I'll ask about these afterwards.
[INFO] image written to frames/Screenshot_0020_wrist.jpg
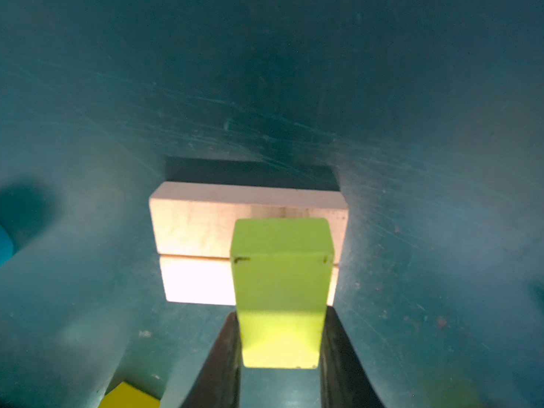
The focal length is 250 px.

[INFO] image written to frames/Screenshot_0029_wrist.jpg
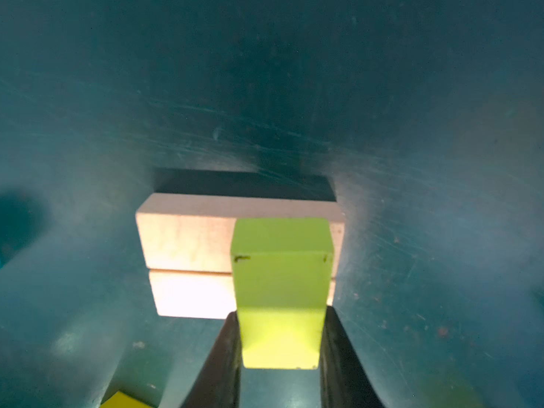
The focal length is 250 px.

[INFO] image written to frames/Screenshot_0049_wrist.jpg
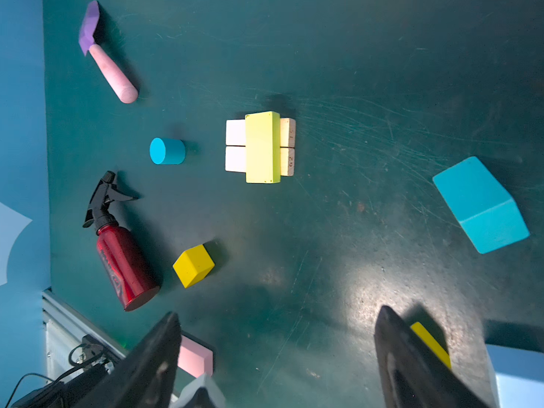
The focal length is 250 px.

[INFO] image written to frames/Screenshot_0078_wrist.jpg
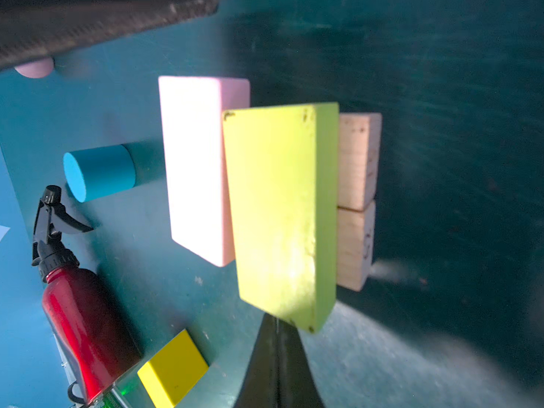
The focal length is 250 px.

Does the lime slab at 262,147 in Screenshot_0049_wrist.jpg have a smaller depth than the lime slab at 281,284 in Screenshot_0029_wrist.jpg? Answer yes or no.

no

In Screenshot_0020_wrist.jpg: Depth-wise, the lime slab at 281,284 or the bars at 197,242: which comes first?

the lime slab

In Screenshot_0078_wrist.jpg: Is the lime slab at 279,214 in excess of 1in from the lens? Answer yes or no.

yes

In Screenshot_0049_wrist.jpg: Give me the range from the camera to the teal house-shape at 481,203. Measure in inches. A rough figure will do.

6in

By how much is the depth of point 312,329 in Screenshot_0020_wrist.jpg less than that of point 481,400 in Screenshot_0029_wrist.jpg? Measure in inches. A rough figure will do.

3in

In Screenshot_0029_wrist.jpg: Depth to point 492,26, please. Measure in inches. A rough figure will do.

3in

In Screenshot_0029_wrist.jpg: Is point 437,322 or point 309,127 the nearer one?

point 309,127

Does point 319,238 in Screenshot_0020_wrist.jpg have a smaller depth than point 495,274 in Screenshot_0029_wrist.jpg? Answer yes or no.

yes

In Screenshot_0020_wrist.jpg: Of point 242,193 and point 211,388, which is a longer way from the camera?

point 242,193

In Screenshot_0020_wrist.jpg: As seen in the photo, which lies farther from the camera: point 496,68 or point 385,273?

point 385,273

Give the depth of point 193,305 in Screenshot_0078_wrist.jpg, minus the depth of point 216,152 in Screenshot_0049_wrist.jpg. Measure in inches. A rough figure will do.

-5in

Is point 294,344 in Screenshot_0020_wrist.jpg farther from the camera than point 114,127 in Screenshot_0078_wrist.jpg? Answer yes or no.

no

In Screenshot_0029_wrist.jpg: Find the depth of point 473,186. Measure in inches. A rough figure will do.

4in

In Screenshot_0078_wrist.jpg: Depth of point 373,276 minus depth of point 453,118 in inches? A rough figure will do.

1in

